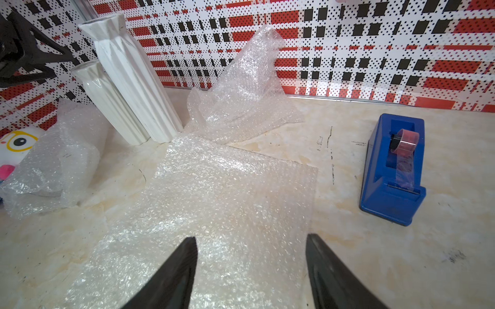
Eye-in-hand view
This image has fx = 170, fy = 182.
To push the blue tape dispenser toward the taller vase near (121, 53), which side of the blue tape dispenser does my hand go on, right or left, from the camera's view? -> Right
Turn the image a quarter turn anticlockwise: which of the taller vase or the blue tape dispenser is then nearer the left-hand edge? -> The taller vase
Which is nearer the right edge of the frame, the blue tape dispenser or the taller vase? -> The blue tape dispenser
